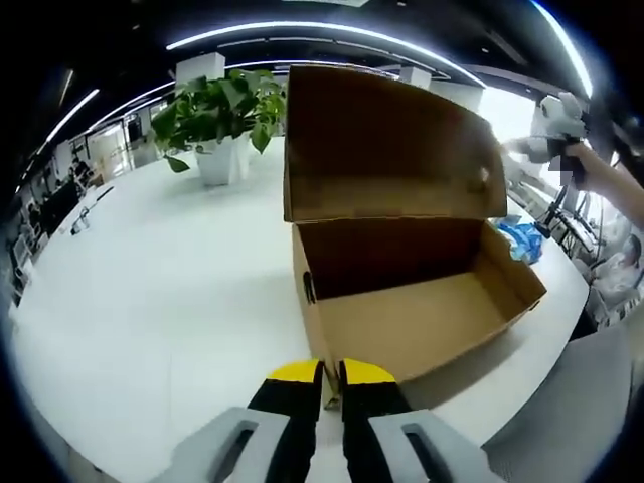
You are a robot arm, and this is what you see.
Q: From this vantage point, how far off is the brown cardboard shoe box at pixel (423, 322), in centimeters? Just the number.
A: 22.9
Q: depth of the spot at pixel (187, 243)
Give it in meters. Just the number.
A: 0.299
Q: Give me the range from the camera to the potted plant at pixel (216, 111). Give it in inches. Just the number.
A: 11.3
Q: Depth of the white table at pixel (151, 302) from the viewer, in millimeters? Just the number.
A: 210
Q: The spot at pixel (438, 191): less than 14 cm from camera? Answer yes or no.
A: no
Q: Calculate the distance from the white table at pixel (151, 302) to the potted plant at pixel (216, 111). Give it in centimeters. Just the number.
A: 35.7
